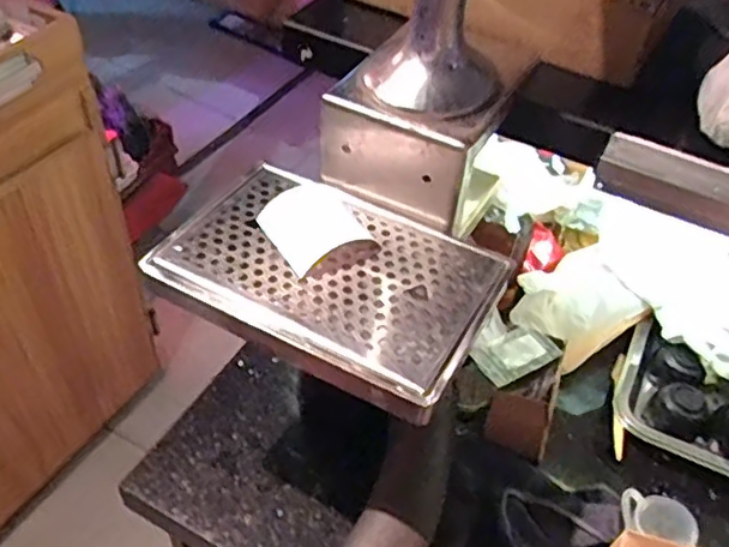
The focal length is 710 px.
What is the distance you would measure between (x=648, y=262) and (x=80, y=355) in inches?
42.57

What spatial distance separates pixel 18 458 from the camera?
1.36 m

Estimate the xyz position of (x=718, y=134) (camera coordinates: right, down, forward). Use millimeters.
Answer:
(277, -108, 555)

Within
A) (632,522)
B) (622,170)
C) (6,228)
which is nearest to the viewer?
(622,170)

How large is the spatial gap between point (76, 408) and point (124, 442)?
0.527 feet

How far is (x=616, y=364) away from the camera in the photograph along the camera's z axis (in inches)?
33.36

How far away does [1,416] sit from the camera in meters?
1.29

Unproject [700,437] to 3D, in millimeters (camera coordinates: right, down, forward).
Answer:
(354, 172, 746)

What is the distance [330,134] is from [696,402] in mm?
463

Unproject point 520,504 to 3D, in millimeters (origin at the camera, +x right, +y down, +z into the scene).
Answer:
(147, 217, 667)

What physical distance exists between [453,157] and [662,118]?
0.21 meters

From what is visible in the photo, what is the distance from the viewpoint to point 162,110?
268.8 centimetres

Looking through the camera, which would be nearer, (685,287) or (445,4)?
(445,4)

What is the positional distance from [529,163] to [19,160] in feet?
2.56

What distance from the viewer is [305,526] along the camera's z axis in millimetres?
677

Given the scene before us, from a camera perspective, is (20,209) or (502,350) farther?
(20,209)

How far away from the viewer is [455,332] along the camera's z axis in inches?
20.23

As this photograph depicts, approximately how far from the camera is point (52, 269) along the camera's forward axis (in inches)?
49.29

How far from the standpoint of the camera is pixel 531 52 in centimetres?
66.2

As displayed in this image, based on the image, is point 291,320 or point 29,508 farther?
point 29,508

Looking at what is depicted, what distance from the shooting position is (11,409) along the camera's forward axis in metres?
1.31

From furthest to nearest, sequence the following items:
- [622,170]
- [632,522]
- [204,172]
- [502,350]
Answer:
1. [204,172]
2. [502,350]
3. [632,522]
4. [622,170]

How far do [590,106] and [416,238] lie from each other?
221mm
